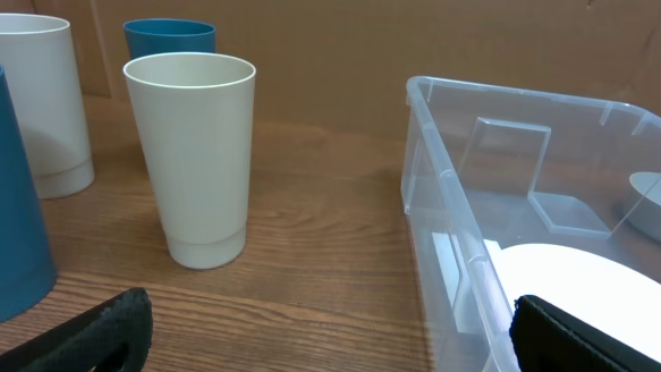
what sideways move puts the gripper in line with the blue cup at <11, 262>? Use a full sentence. Compared with the fingertips, the blue cup at <11, 262> sits off to the side by 8.7 in to the left.
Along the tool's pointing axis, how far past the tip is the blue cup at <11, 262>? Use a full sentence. Looking down the gripper's axis, the fingertips are behind the blue cup at <11, 262> by 5.0 in.
